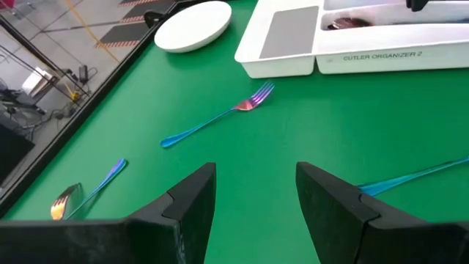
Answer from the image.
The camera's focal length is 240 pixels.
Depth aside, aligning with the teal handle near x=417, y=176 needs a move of 18.0 centimetres to the right and 7.0 centimetres down.
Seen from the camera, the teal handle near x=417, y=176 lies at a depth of 24.8 centimetres.
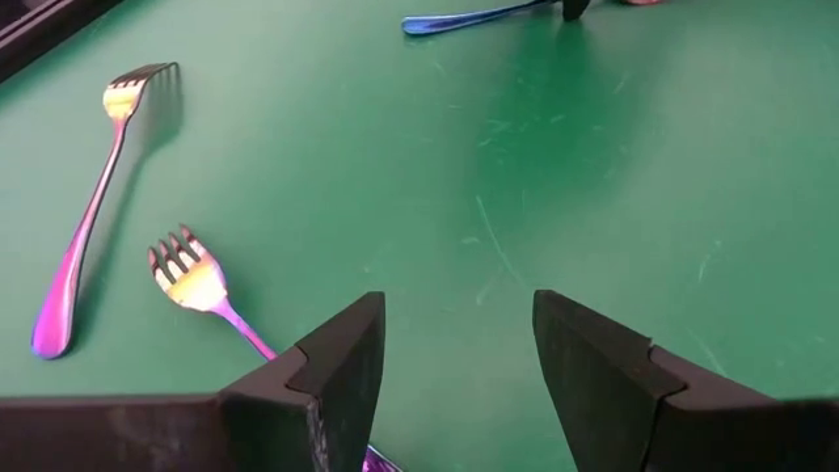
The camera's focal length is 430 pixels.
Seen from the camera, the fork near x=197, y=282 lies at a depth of 19.0 centimetres.
